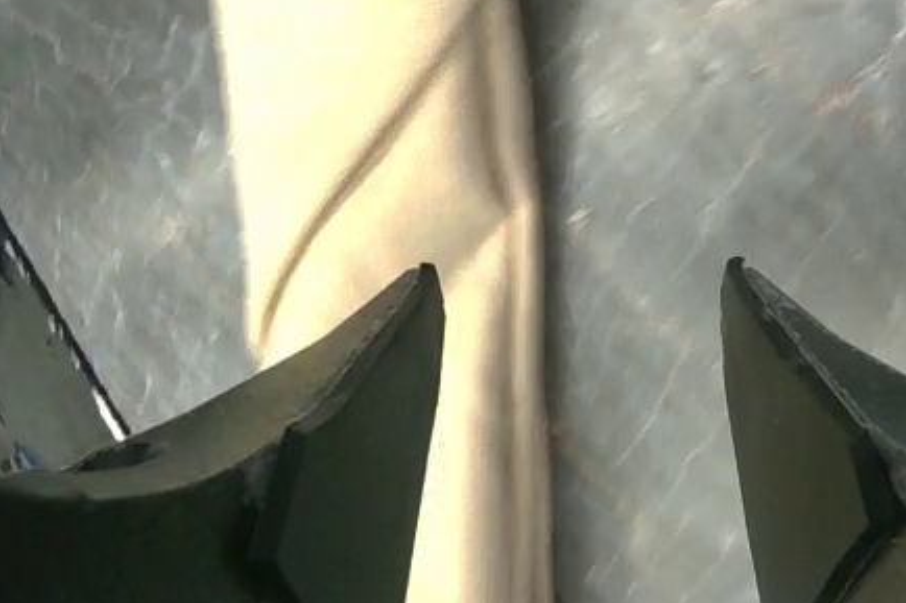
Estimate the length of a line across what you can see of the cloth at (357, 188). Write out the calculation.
True span ≈ 7.3 cm
Endpoints: (240, 203), (532, 167)
Apparent span = √((532 - 240)² + (203 - 167)²) = 294 px
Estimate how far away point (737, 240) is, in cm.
20.6
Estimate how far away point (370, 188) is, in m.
0.208
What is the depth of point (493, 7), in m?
0.201
